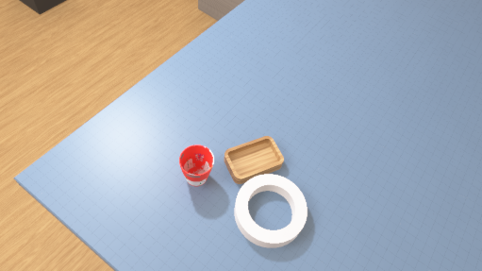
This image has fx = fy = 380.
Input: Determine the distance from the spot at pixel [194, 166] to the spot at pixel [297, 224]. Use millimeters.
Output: 195
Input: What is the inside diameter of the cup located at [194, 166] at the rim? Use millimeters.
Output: 51
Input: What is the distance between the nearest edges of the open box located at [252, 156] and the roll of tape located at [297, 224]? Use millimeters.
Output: 6
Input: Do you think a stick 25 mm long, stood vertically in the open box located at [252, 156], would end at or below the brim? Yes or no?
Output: No
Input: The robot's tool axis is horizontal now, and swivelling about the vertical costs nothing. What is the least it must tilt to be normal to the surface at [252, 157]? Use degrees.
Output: 90
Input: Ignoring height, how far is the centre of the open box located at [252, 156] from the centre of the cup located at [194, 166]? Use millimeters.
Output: 102
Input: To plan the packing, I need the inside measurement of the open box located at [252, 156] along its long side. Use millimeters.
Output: 82
